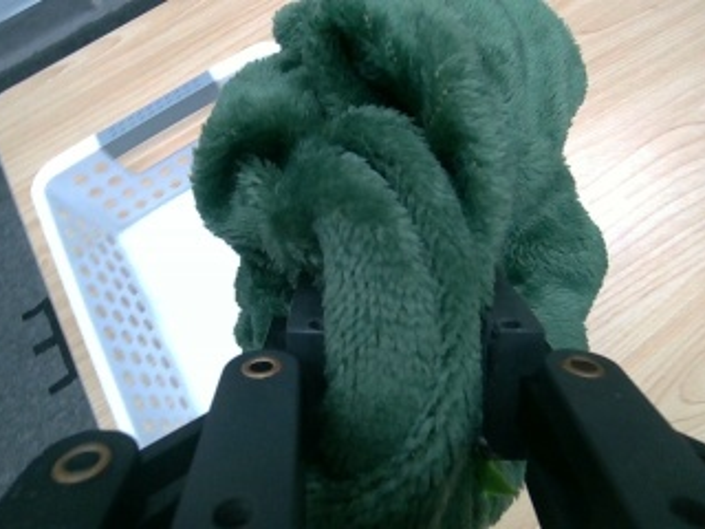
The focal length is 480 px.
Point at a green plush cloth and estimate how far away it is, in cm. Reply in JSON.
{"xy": [393, 146], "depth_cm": 7.4}
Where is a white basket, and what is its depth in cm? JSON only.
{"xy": [146, 270], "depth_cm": 33.1}
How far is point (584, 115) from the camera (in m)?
0.330
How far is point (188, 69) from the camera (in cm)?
38.7
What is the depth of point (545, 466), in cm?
6.9
